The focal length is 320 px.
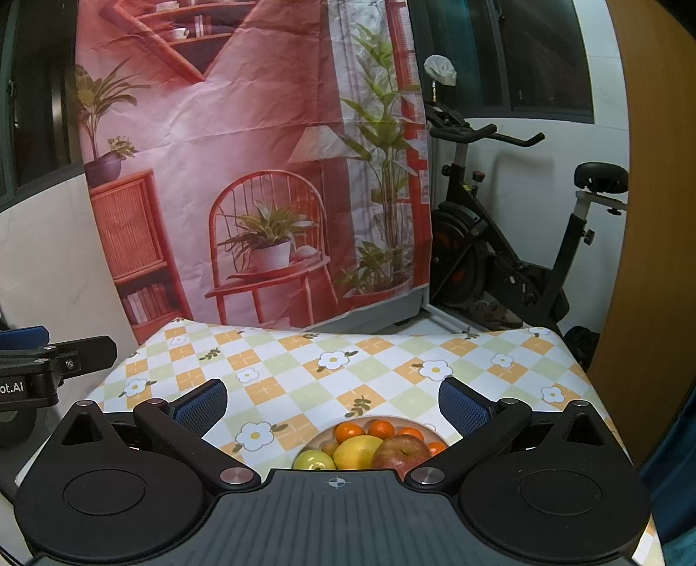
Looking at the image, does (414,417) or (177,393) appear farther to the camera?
(177,393)

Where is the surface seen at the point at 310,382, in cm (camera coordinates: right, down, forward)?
(-3.9, 12.9, 52.5)

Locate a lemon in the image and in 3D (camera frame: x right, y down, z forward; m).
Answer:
[358, 451], at (0.026, 0.157, 0.322)

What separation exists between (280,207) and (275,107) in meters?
0.336

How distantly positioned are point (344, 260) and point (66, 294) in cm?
114.9

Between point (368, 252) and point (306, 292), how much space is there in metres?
0.294

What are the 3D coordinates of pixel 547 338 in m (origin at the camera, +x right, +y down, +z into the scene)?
(0.418, 0.068, 0.535)

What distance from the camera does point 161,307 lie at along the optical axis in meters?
0.925

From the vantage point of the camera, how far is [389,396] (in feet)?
1.546

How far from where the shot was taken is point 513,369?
1.560 feet

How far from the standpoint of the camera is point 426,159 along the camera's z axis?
1221mm

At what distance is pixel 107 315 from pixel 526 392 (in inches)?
55.30

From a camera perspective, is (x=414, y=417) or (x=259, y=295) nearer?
(x=414, y=417)

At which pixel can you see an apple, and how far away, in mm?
(401, 453), 269 mm

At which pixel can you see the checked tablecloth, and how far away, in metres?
(305,370), 0.555 metres

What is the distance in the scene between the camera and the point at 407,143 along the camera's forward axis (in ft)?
3.788

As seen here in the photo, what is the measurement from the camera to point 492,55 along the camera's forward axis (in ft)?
3.796

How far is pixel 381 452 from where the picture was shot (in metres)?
0.279

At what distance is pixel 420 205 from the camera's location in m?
1.286

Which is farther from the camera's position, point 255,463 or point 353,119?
point 353,119
